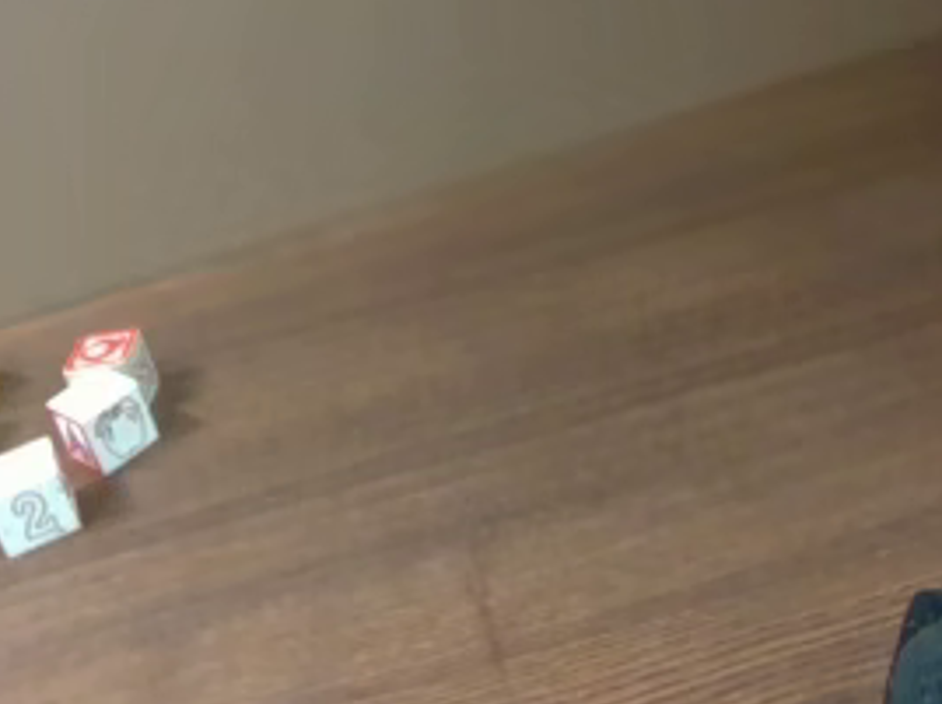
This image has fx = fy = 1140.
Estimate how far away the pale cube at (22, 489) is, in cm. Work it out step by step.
Actual size ≈ 3.7 cm
Edges: (7, 454), (45, 541)
Apparent size = √((45 − 7)² + (541 − 454)²) = 95 px
Distance from the camera = focal length × actual size ÷ apparent size = 1140 × 3.7 ÷ 95 = 44.4 cm
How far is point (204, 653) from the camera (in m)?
0.369
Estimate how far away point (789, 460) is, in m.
0.379
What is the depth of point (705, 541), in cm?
35.6
